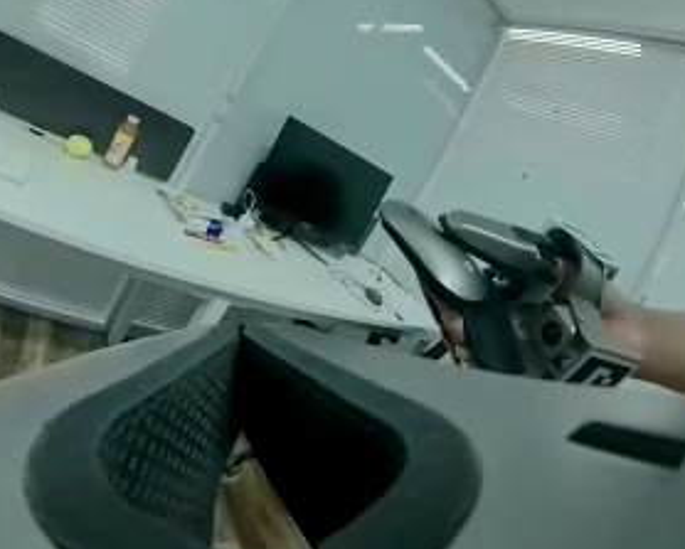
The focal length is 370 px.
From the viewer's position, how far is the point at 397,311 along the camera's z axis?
148.4cm

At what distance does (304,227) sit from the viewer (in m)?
1.428

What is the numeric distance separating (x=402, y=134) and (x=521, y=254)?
1.444 m

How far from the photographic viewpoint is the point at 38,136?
0.764 meters

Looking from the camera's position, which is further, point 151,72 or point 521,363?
point 151,72

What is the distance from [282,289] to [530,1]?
182.4 centimetres

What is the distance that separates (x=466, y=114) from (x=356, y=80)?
0.723 metres

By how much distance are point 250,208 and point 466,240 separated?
1022 millimetres

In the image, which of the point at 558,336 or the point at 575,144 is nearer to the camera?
the point at 558,336

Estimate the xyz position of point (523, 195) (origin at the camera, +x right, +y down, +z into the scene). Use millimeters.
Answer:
(781, -294, 1579)

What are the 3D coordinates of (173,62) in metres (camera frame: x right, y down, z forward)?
(-0.504, -0.634, 0.924)

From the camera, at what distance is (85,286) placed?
48.52 inches

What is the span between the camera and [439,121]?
1711 mm

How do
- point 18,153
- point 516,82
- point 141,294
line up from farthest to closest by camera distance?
point 516,82, point 141,294, point 18,153

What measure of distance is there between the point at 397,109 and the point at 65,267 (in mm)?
1494

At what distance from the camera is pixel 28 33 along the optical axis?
632 mm

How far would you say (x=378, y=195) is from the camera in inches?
58.17

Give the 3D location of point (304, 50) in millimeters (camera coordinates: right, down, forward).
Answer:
(-105, -775, 1144)

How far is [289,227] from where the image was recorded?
1418 millimetres

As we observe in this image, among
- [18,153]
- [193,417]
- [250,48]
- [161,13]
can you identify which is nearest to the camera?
[193,417]

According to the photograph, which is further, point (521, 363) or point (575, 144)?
point (575, 144)

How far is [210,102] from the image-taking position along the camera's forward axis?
1.065 metres
